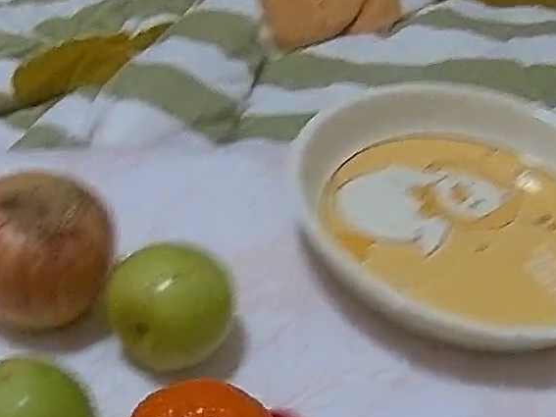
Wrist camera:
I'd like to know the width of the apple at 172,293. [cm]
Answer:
5.3 centimeters.
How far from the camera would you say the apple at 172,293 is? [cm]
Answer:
29.3 centimeters.
